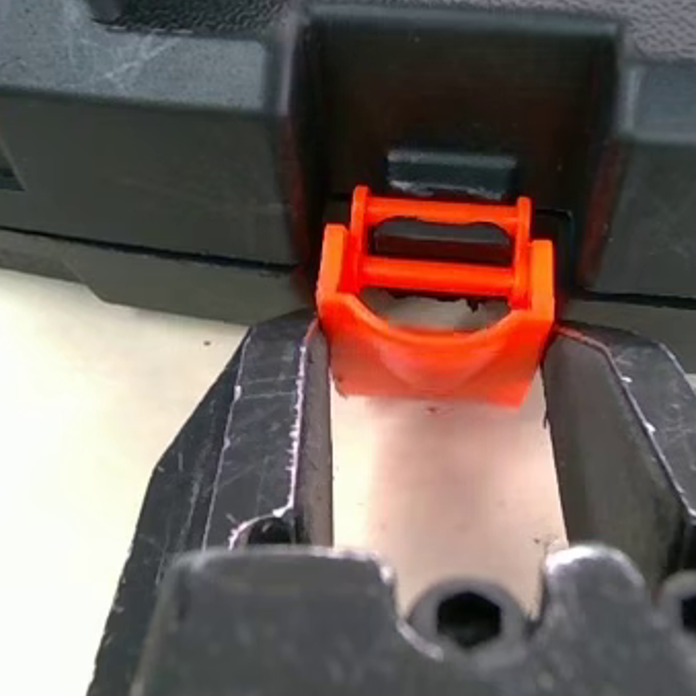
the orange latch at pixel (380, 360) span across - 2.7 centimetres.
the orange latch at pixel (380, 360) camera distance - 9.8 centimetres.
